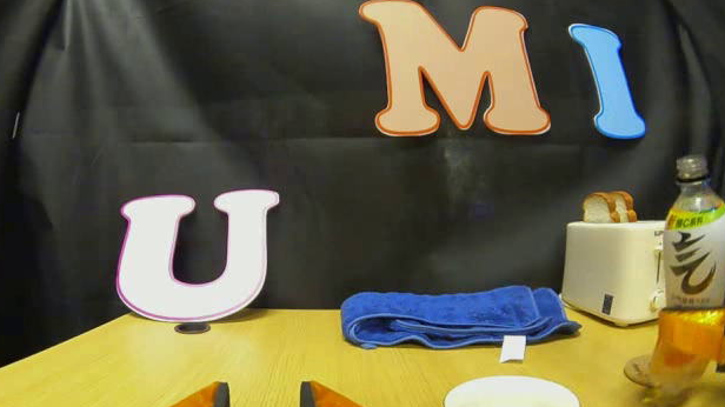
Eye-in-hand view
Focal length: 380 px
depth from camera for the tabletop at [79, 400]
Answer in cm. The camera is 21.9cm from the tabletop at [79, 400].
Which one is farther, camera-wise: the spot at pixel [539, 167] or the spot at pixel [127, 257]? the spot at pixel [539, 167]
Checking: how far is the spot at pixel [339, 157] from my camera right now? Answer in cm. It's 70.2cm away.
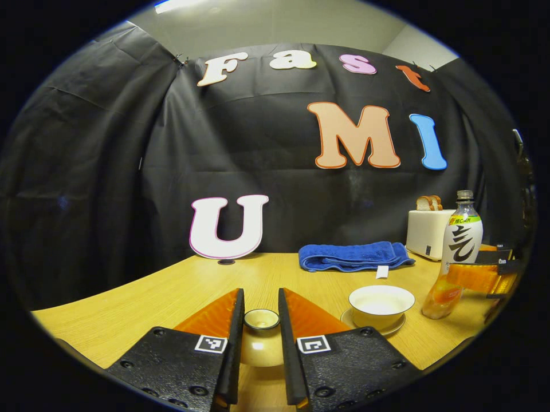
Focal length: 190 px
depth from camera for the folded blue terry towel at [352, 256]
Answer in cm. The camera is 50.3cm from the folded blue terry towel at [352, 256].
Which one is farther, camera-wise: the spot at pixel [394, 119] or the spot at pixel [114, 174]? the spot at pixel [394, 119]
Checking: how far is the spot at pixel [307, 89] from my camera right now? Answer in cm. It's 67.2cm away.
